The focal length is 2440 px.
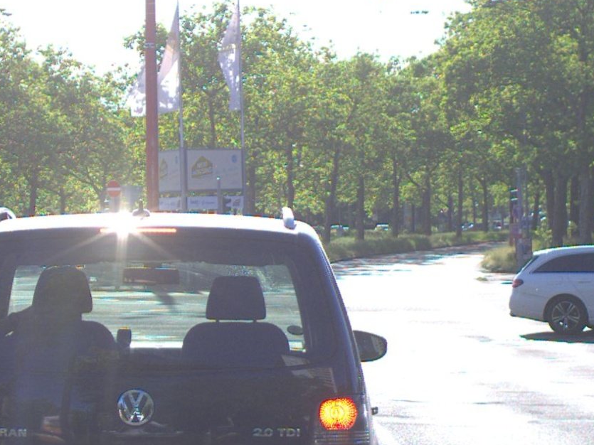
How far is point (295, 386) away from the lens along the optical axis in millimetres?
8005

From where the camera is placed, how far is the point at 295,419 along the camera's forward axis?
314 inches

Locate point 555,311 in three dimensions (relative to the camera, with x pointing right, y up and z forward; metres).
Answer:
(4.30, -1.47, 40.65)

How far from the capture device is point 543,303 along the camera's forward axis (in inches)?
1615

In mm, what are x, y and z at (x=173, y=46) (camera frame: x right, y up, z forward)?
(-4015, 5696, 79491)

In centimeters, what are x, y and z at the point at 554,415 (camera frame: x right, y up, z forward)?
(234, -174, 2217)

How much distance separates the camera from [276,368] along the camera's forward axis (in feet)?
26.5

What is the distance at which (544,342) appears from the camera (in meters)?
37.6

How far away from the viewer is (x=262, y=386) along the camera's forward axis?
313 inches

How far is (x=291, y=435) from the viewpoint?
797 cm

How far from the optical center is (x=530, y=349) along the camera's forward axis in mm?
35515

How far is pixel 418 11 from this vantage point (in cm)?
4078
